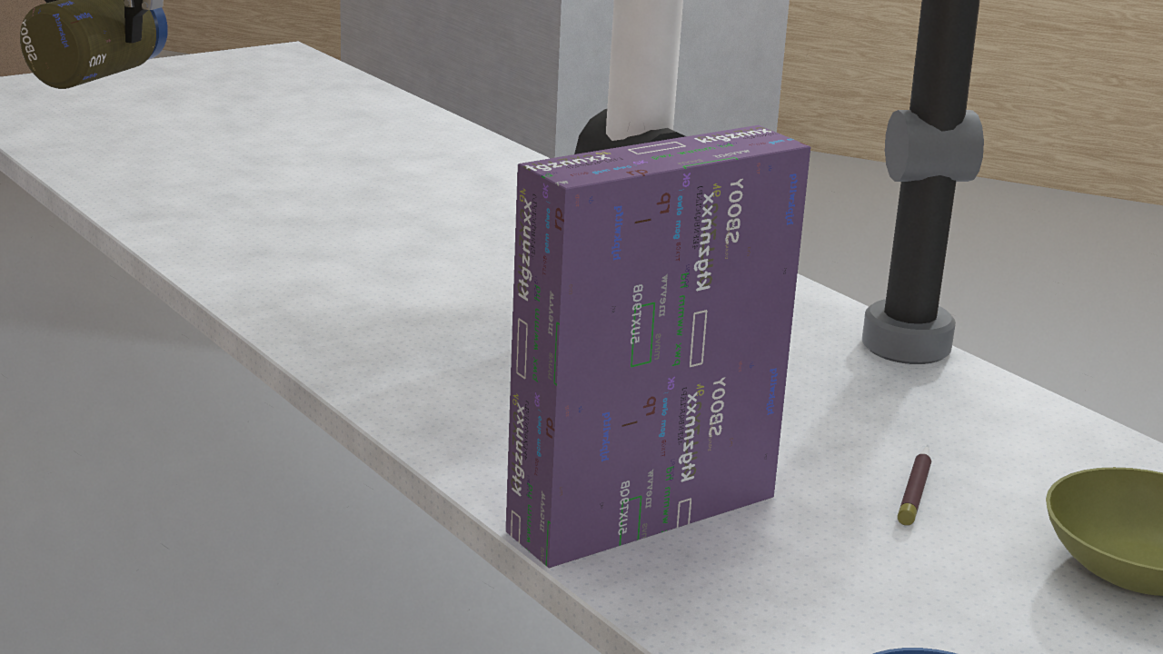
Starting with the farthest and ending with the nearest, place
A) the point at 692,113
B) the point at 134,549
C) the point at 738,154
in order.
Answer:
the point at 692,113 → the point at 134,549 → the point at 738,154

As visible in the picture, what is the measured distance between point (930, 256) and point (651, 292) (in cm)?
45.8

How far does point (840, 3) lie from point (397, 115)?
7.181 feet

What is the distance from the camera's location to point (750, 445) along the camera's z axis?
1260 millimetres

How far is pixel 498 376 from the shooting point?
4.845 ft

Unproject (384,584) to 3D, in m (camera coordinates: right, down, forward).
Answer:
(-0.274, 0.359, 2.322)

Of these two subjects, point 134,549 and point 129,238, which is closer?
point 129,238

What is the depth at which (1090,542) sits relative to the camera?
124.6 cm

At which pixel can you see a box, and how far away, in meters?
(650, 336), 1.161 meters

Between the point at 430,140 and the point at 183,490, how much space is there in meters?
0.768

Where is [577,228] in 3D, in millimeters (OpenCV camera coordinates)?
(-3, -65, 1090)

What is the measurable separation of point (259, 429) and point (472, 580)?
1.887 feet

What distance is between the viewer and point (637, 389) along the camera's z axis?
1.173 meters

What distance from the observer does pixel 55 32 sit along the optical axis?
1174mm

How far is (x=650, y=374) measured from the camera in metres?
1.175

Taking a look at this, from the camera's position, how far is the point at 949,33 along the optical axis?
1.438 metres

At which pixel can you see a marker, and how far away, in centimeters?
(915, 488), 129.4 centimeters

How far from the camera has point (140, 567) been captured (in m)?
2.334

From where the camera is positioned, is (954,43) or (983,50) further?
(983,50)
